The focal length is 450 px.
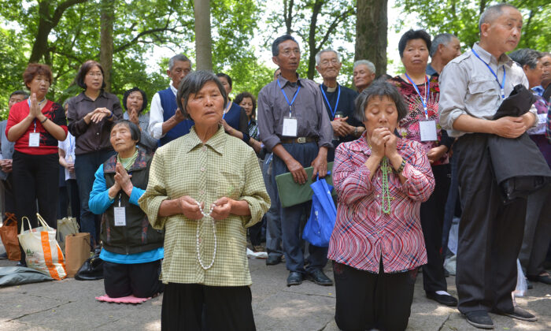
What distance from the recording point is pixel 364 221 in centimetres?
309

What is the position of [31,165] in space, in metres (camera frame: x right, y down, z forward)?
(-2.99, 0.00, 5.46)

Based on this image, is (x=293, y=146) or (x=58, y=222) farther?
(x=58, y=222)

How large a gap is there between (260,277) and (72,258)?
2.16 metres

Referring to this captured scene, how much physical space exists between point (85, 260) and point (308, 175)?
278 cm

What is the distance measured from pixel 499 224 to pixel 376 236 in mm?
1148

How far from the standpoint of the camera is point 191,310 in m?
2.62

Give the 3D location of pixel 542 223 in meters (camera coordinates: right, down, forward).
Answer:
(2.87, 0.62, 4.79)

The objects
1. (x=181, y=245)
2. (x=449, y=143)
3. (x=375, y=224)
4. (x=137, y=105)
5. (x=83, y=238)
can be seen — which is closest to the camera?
(x=181, y=245)

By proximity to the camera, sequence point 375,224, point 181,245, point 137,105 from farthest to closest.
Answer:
point 137,105, point 375,224, point 181,245

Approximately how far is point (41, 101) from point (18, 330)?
10.7ft

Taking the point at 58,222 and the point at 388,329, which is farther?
the point at 58,222

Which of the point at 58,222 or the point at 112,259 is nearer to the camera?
the point at 112,259

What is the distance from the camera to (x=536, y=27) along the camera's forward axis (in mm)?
13461

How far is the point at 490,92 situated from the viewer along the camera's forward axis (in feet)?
11.2

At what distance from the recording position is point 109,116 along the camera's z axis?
17.7 feet

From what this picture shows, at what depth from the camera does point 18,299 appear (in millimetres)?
4176

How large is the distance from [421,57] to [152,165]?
2.82m

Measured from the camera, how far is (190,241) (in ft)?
8.29

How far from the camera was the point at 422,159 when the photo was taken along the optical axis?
3.19m

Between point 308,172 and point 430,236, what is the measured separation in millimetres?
1340

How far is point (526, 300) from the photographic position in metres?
3.91

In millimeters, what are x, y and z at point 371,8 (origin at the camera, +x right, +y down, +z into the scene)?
(1761, -2869, 8141)
